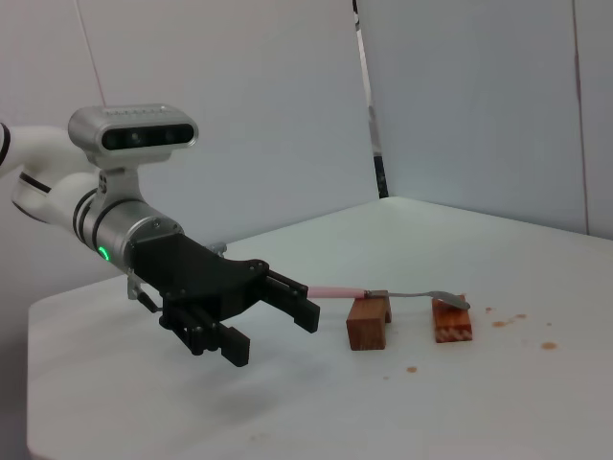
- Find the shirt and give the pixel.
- No shirt in this image.
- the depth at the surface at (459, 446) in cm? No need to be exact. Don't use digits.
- Thirty-five centimetres.
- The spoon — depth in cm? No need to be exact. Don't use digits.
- Fifty-two centimetres.
